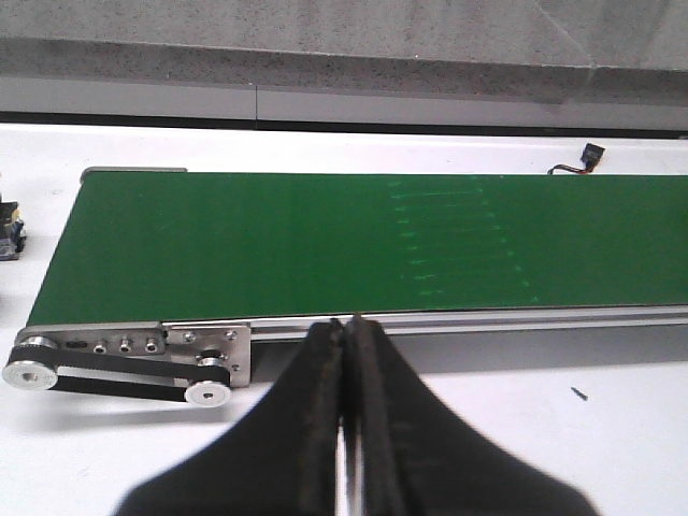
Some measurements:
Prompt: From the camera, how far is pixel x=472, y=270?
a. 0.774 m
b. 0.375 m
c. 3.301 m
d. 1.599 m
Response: b

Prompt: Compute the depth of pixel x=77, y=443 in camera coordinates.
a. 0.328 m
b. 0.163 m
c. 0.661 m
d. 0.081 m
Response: a

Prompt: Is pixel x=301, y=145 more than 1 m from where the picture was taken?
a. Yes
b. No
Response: b

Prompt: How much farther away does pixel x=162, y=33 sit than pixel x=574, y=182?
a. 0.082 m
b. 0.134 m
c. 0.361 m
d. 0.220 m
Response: a

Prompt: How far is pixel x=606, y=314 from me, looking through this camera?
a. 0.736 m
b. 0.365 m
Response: b

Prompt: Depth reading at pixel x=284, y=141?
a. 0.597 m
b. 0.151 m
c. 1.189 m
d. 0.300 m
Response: a

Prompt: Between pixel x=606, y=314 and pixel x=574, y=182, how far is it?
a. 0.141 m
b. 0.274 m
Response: a

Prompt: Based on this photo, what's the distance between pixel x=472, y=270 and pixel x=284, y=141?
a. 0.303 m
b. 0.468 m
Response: a

